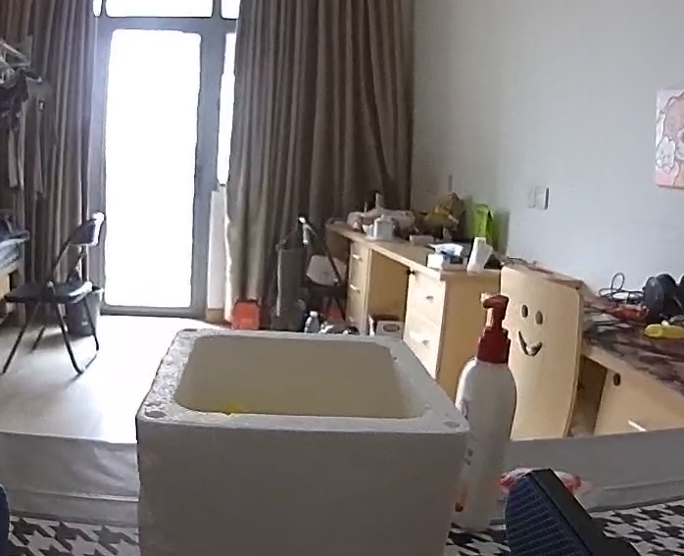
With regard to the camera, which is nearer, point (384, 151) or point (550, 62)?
point (550, 62)

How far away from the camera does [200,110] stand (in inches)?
151.04

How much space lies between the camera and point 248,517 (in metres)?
0.292

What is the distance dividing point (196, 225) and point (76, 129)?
3.353 feet

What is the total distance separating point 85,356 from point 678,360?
281.9 cm

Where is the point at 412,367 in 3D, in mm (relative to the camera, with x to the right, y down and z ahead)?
(48, 60, 404)

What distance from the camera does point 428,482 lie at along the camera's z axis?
302 millimetres

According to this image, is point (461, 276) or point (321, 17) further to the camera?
point (321, 17)

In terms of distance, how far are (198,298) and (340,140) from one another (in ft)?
4.688

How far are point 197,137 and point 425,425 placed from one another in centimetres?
383.2

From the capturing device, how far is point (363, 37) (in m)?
3.849

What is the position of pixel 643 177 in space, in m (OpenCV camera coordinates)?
(0.998, -0.329, 1.793)

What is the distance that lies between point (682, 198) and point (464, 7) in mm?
1972

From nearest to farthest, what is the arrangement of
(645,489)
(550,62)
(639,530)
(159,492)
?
(159,492)
(639,530)
(645,489)
(550,62)

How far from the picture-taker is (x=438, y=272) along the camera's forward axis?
202.6 centimetres

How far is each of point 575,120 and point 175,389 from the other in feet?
7.259

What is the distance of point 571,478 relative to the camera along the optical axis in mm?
535

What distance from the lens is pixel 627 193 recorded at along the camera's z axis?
6.170 ft

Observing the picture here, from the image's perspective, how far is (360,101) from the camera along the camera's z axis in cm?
390.6

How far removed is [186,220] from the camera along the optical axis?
3933 millimetres

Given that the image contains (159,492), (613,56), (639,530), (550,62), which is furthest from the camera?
(550,62)

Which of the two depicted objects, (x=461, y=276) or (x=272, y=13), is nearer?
(x=461, y=276)

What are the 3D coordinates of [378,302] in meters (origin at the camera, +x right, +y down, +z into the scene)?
(0.175, 0.116, 2.868)
